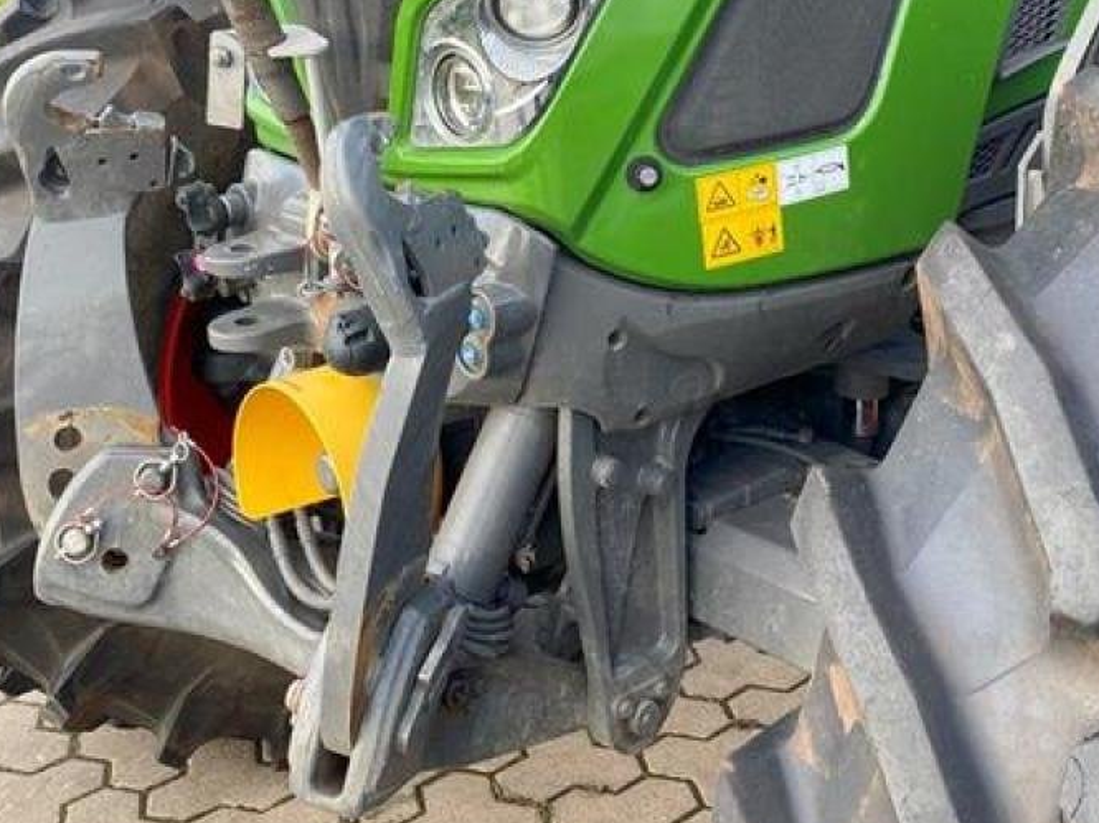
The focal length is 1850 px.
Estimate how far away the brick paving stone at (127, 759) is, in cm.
329.7
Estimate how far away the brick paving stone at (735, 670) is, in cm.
357.2
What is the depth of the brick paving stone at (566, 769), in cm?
325.4
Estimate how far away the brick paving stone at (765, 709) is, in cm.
346.3
